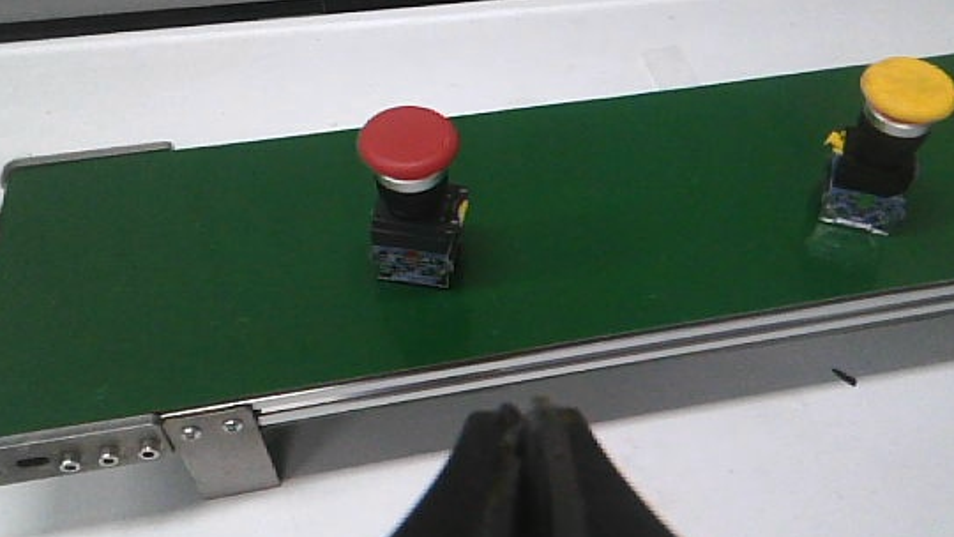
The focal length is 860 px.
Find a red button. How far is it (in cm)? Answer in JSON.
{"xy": [408, 143], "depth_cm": 32.9}
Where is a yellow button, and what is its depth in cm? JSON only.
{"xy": [907, 90], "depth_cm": 35.3}
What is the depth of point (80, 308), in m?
0.364
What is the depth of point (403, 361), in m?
0.351
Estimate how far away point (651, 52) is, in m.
0.596
